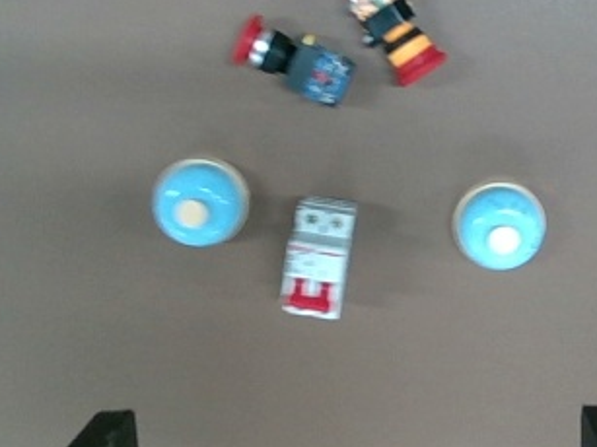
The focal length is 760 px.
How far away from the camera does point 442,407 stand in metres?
0.588

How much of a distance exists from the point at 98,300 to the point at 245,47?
231 millimetres

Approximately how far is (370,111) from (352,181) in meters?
0.053

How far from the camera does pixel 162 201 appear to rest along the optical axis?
537 millimetres

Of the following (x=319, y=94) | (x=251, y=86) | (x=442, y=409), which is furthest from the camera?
(x=442, y=409)

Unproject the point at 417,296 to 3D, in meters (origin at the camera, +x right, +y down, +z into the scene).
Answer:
(0.090, 0.054, 0.565)

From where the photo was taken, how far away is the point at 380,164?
1.774ft

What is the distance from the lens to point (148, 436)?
63.1 centimetres

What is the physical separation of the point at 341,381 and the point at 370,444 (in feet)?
0.188

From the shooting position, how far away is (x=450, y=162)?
53.3 cm

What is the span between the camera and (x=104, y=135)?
565mm

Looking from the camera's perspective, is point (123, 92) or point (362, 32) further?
point (123, 92)

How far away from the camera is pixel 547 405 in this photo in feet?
1.884

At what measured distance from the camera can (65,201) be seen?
23.01 inches

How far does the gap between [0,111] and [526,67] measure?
378mm

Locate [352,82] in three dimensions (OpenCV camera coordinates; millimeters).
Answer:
(39, -100, 527)

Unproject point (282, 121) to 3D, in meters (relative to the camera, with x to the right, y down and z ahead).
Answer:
(-0.010, -0.074, 0.542)

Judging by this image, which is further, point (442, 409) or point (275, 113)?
point (442, 409)

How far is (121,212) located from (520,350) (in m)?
0.315

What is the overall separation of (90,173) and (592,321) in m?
0.387

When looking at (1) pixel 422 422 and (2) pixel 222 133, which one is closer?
(2) pixel 222 133

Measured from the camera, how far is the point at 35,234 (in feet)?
1.953

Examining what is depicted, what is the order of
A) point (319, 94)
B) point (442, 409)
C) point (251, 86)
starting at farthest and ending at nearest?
1. point (442, 409)
2. point (251, 86)
3. point (319, 94)
